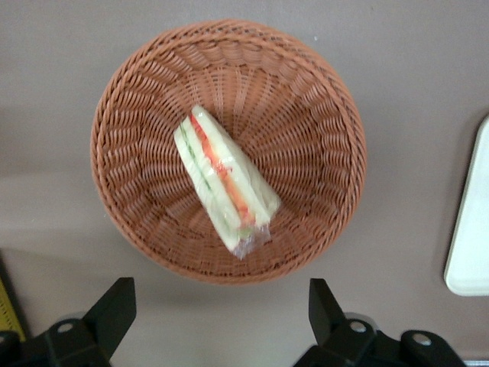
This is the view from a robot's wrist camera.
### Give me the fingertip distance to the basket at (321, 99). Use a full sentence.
The Euclidean distance from the gripper fingertips to the basket at (321, 99) is 21.5 cm.

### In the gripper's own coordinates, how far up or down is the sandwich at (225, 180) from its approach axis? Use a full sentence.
In the gripper frame, the vertical correction needed to align with the sandwich at (225, 180) is 4.0 cm up.

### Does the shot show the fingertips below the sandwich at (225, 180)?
Yes.

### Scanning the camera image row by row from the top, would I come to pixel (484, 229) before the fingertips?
Yes.

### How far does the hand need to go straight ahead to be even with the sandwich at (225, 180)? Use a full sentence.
The forward distance from the fingertips along the tool axis to the sandwich at (225, 180) is 11.7 cm.

